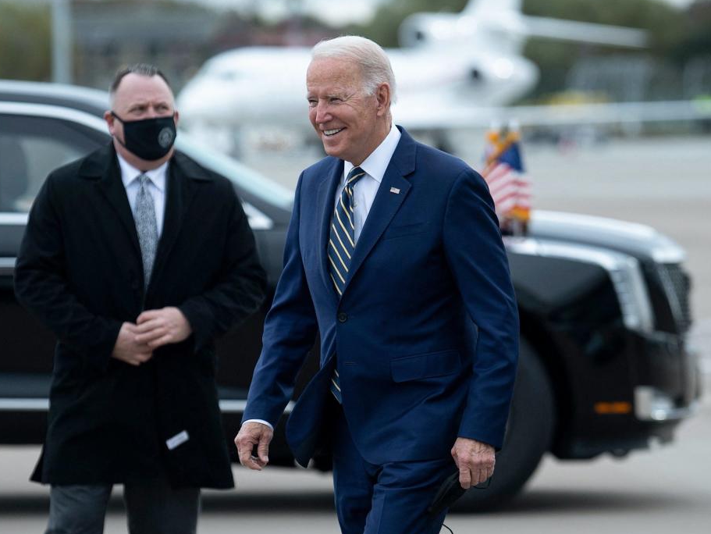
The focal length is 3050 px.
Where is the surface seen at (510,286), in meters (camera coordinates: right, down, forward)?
(0.38, 0.05, 7.36)

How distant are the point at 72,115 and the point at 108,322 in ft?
14.0

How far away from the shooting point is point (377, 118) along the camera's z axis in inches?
289

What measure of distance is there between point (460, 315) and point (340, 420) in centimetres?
43

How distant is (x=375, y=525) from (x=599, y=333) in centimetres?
690

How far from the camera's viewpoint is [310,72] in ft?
23.6

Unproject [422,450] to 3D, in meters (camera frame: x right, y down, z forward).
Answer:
(0.16, 0.43, 7.19)

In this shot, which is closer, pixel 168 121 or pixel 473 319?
pixel 473 319

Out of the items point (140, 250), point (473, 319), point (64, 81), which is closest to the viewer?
point (473, 319)

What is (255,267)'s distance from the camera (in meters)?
9.75

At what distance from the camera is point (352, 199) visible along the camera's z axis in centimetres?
749

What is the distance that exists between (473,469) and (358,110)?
0.90 m

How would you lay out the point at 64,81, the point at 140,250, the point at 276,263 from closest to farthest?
the point at 140,250
the point at 276,263
the point at 64,81

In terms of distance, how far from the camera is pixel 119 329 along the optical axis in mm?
9132

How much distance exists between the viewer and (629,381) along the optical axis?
13877 millimetres

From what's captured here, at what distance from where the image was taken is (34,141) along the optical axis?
13.4 meters

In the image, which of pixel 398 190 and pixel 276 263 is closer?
pixel 398 190

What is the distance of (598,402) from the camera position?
45.6 ft

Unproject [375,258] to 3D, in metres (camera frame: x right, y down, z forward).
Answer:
(0.05, -0.02, 7.26)

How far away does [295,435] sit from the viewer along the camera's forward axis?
756cm

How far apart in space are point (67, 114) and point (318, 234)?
5.93m

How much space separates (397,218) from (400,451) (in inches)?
22.0

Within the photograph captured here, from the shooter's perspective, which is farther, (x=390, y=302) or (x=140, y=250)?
(x=140, y=250)
